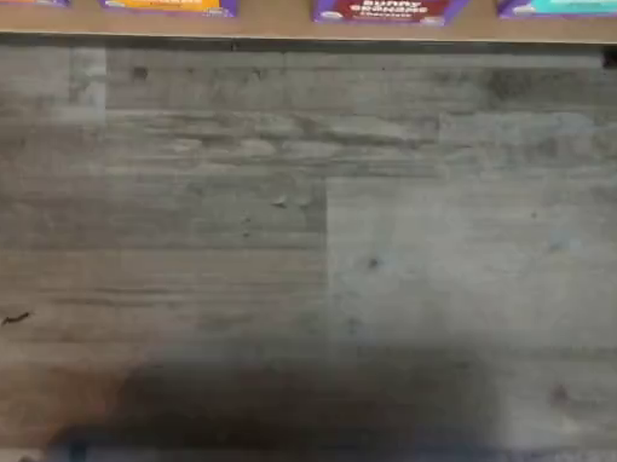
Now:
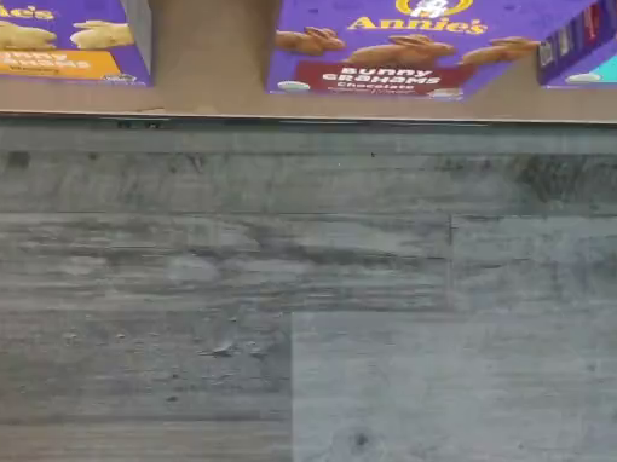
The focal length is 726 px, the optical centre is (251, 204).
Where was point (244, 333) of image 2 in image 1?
[294, 191]
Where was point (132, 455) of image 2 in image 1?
[219, 271]
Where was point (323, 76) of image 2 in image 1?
[351, 7]
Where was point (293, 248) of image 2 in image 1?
[328, 134]
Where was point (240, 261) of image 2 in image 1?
[291, 143]
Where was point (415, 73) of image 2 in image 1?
[410, 4]
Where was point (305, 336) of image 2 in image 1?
[335, 194]
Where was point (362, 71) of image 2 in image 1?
[376, 3]
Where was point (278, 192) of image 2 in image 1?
[318, 96]
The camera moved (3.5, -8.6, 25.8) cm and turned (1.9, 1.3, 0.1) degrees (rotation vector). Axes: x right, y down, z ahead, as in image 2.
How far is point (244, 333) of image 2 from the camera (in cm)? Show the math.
Match in image 1: (294, 191)
Lens distortion: small
Corrected for the turn = (294, 191) rotated by (-1.9, -1.3, -0.1) degrees = (277, 215)
Disparity in y = 215 - 333 = -118 px
Pixels from centre = 215 - 204 = 11 px
Depth = (focal length · move down - pixels from centre · move ahead) / disparity = (726 · (-8.6) - 11 · 25.8) / (-118) = (-6243.6 - 283.8) / (-118) = -6527.4 / (-118) = 55.3 cm
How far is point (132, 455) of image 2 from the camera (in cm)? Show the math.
Match in image 1: (219, 271)
Lens distortion: small
Corrected for the turn = (219, 271) rotated by (-1.9, -1.3, -0.1) degrees = (202, 296)
Disparity in y = 296 - 455 = -159 px
Pixels from centre = 296 - 204 = 92 px
Depth = (focal length · move down - pixels from centre · move ahead) / disparity = (726 · (-8.6) - 92 · 25.8) / (-159) = (-6243.6 - 2373.6) / (-159) = -8617.2 / (-159) = 54.2 cm
